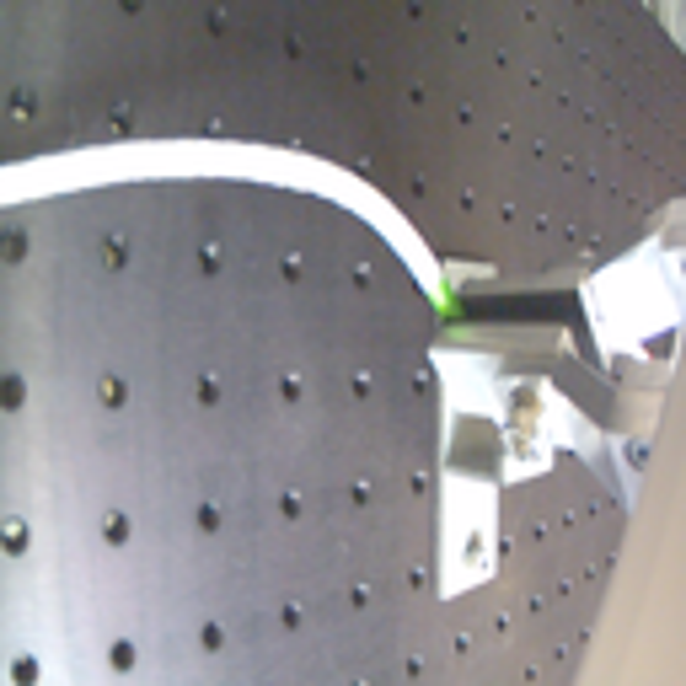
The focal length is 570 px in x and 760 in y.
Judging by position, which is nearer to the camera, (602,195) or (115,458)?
(115,458)

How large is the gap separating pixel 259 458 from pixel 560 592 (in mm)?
164

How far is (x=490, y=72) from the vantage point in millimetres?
210

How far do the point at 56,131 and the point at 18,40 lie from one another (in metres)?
0.02

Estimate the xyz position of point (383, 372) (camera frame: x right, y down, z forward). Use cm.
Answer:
(1.3, 0.6, 17.4)

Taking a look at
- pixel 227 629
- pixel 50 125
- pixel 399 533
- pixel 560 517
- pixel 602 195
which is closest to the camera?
pixel 50 125

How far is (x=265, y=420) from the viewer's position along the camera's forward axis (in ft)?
0.49

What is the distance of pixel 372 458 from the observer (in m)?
0.17

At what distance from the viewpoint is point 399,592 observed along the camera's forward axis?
0.18 metres

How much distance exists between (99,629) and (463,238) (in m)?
0.15

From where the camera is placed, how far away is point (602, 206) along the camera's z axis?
26.5 centimetres

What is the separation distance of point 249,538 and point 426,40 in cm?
13.7

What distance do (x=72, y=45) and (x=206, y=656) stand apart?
11.9 cm

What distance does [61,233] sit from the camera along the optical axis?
0.386 feet

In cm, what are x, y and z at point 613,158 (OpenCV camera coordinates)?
(14.5, -7.5, 27.4)

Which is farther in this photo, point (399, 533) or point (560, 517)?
point (560, 517)

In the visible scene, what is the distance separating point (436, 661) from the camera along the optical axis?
0.19 metres

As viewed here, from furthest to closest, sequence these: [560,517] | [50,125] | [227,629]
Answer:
[560,517] → [227,629] → [50,125]

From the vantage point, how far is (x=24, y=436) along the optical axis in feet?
0.37

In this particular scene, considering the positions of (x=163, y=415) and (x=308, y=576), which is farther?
(x=308, y=576)

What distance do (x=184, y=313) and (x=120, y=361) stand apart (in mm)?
18

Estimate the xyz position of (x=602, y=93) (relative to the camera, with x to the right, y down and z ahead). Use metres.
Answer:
(0.139, -0.100, 0.270)

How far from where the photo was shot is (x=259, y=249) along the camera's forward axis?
149 millimetres
